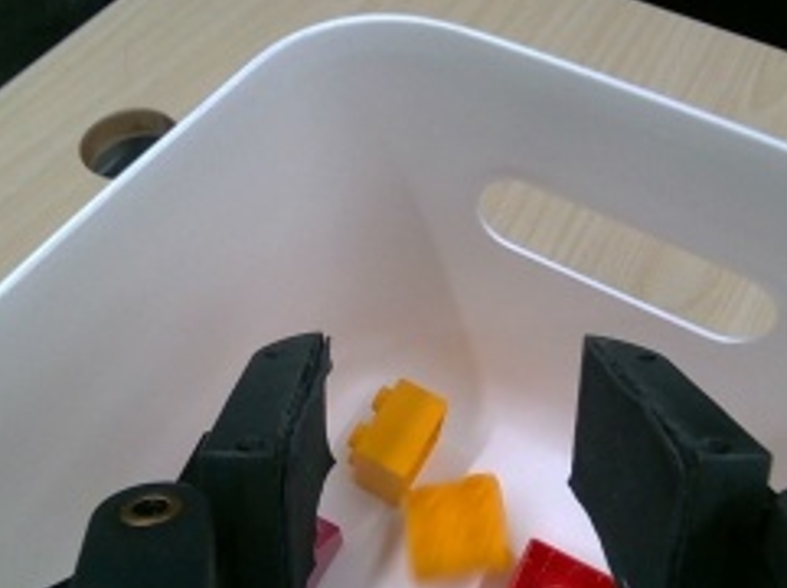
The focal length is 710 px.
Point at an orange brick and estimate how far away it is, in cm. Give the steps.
Location: (455, 524)
Edge pixels: (405, 538), (505, 520)
Span in pixels = √((505 − 405)² + (538 − 520)²) = 102 px
Physical span ≈ 3.3 cm
Depth = focal length × physical span / span in pixels = 710 × 3.3 / 102 = 23.0 cm
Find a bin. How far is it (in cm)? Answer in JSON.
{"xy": [194, 246], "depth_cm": 16.5}
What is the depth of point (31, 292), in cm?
12.7
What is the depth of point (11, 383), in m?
0.133
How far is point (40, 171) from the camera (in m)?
0.342
